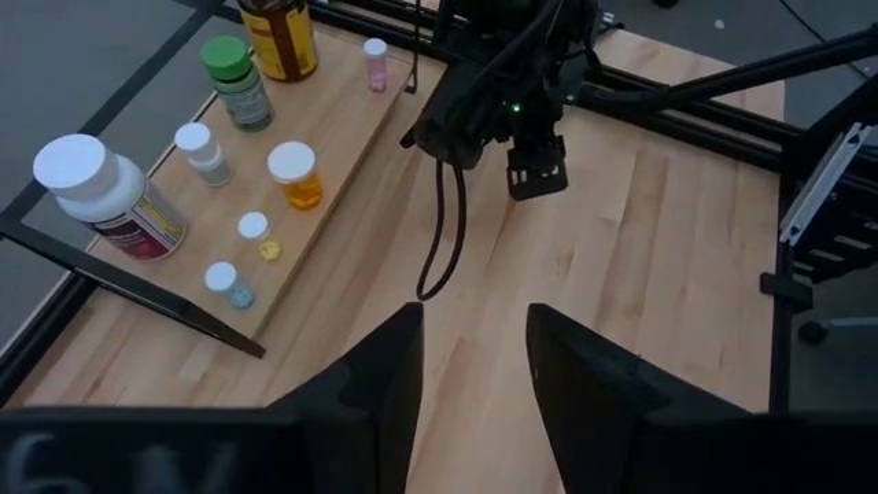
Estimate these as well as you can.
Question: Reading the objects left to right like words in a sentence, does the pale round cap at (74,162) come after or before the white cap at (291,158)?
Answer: Before.

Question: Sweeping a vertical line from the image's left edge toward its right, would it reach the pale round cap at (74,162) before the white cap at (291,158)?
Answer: Yes.

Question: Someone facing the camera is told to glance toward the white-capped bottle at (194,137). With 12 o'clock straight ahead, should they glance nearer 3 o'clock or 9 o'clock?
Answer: 3 o'clock.

